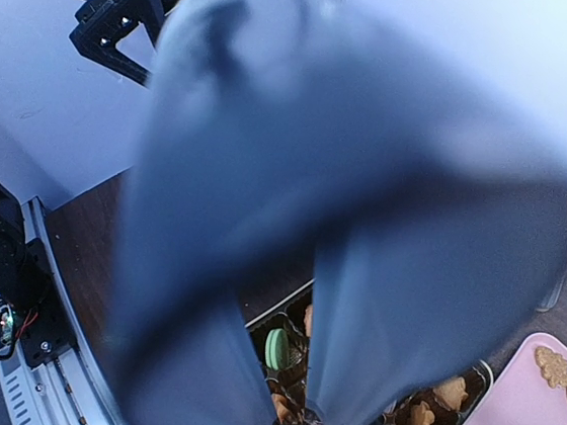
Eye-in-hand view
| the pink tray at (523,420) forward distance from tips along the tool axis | 7.6 centimetres |
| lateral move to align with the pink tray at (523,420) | 21.8 centimetres right |
